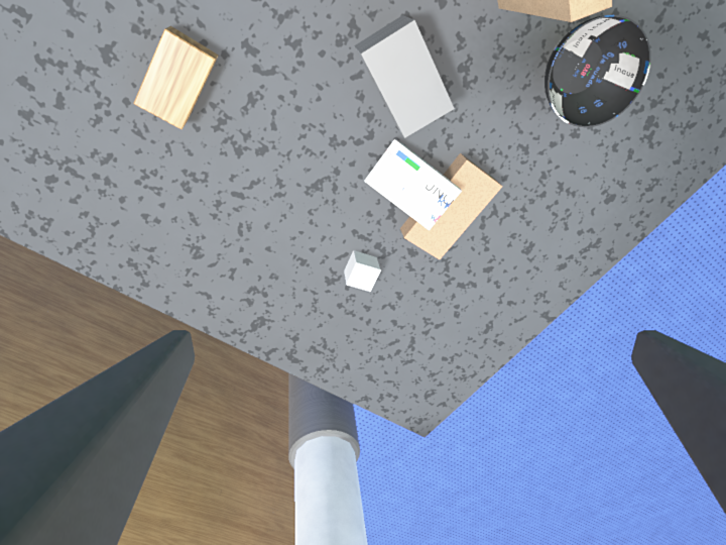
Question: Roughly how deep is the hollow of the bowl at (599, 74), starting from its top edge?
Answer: Around 3.5 centimetres.

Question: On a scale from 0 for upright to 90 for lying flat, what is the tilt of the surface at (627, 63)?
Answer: Around 31°.

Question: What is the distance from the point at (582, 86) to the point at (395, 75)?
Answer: Around 18.1 centimetres.

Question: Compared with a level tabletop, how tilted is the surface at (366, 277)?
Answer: Around 0°.

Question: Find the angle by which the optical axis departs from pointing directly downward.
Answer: Around 32°.

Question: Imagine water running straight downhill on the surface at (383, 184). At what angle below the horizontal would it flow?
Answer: Around 19°.

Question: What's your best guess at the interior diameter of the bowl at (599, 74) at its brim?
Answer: Around 8.3 centimetres.

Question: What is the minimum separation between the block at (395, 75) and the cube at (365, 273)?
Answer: Around 13.0 centimetres.

